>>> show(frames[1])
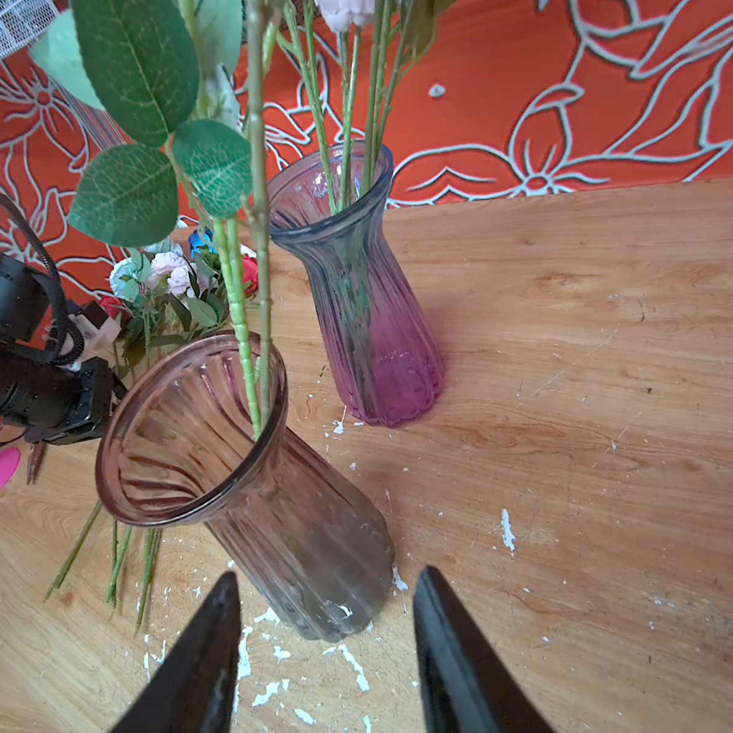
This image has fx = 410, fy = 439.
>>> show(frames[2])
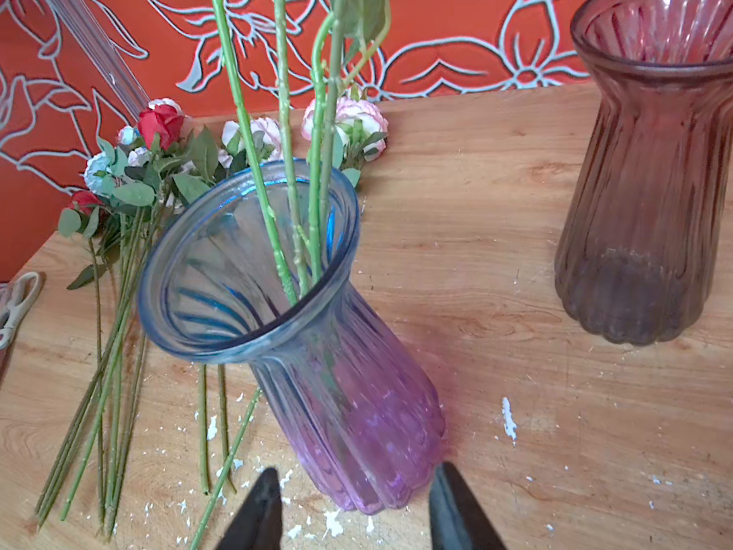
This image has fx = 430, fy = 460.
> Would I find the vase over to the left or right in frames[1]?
left
